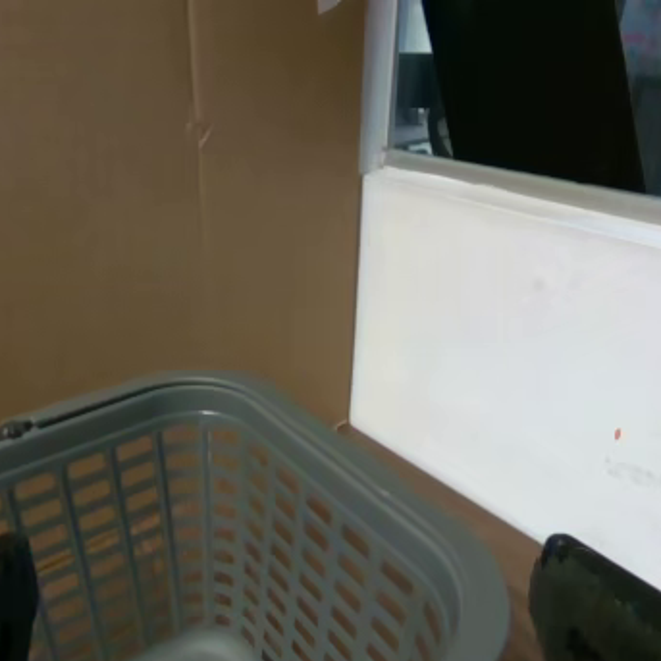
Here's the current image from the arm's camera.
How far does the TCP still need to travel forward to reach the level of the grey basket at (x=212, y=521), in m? Still 0.314 meters.
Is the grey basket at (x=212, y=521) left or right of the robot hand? Looks like left.
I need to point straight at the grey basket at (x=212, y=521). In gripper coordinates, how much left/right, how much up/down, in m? You'd move 0.053 meters to the left and 0.270 meters down.
